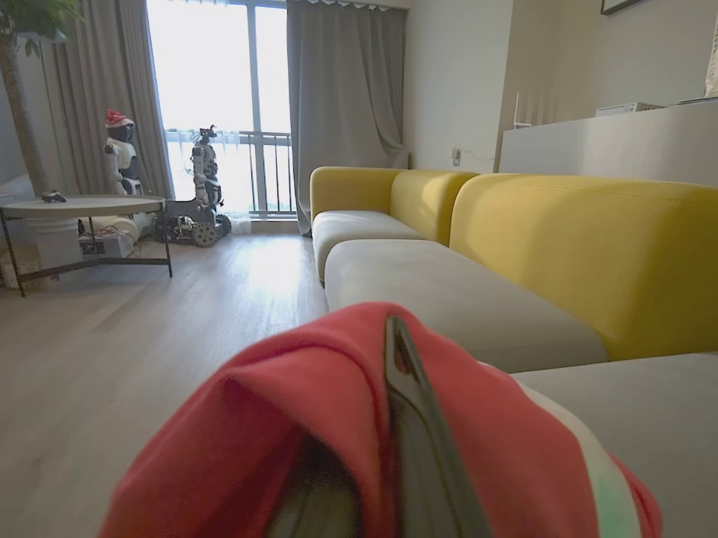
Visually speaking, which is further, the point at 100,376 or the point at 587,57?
the point at 587,57

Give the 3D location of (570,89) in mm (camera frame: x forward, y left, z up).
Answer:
(1747, -1026, 874)

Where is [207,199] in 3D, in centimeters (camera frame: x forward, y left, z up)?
(317.8, 127.3, 58.0)

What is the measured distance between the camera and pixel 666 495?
1.176 ft

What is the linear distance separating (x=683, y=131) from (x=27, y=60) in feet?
12.153

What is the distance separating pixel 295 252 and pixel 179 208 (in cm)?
109.9

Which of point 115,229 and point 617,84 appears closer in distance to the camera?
point 617,84

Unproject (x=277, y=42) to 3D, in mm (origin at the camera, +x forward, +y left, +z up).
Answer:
(3496, 769, 2125)

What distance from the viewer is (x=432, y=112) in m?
2.828

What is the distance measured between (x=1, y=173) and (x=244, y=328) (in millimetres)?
2177

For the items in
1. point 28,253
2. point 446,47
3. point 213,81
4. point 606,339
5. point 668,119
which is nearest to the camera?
point 606,339

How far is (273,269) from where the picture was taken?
2.477 metres

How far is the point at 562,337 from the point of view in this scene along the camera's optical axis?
0.779m

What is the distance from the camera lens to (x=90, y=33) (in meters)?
3.003

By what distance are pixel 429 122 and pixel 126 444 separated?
108.81 inches

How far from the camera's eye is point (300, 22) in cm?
333.7

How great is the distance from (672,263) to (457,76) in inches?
83.69

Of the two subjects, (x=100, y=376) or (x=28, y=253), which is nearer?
(x=100, y=376)

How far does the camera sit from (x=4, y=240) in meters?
1.990

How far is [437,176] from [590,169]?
2.758ft

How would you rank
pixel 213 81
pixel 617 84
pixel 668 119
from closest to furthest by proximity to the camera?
pixel 668 119
pixel 617 84
pixel 213 81

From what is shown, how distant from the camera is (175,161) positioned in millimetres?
3496

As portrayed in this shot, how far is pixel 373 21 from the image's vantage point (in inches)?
134.62
